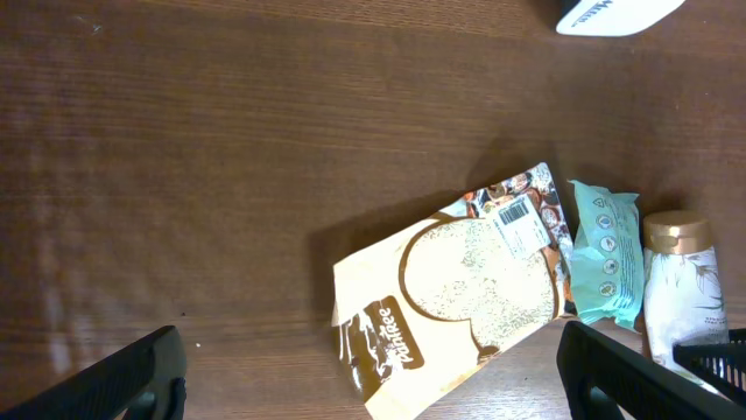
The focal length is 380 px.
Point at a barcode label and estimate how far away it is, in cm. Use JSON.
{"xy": [511, 214], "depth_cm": 33.2}
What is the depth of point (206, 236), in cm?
30.9
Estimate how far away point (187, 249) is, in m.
0.31
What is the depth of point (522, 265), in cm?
33.3
